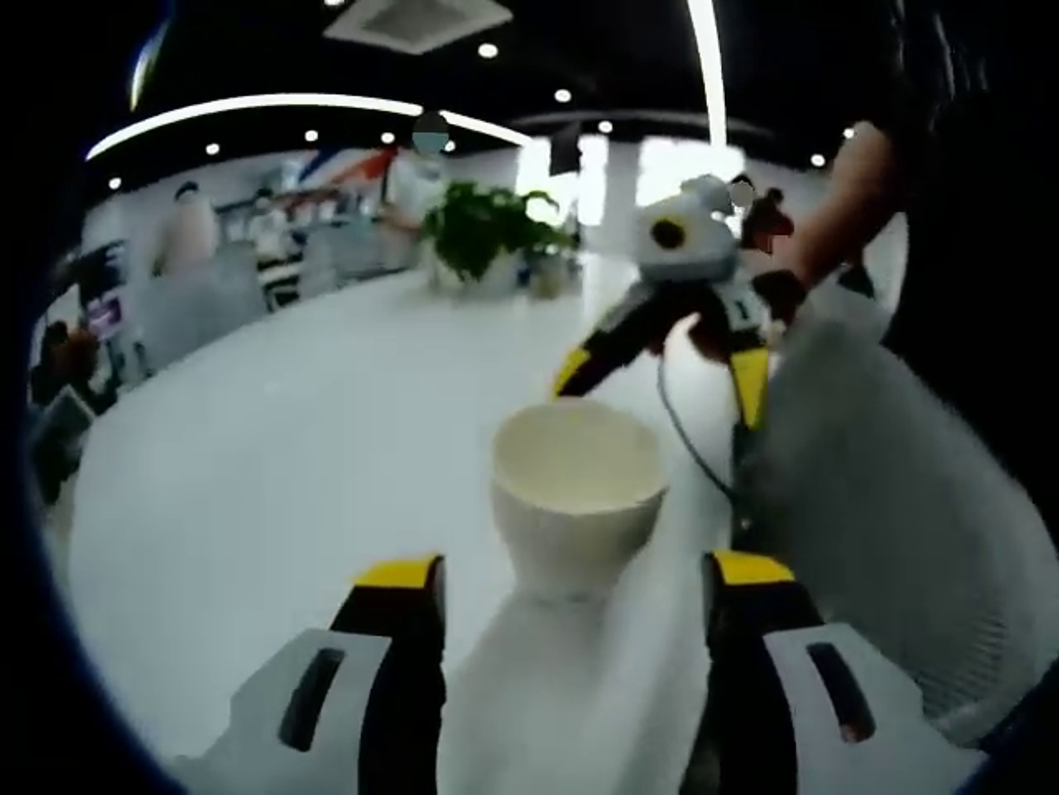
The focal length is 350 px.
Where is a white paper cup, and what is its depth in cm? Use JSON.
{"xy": [579, 476], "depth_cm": 13.8}
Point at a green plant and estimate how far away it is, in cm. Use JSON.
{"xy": [475, 224], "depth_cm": 68.5}
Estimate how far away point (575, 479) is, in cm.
13.6
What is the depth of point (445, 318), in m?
0.664
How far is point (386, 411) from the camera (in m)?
0.353
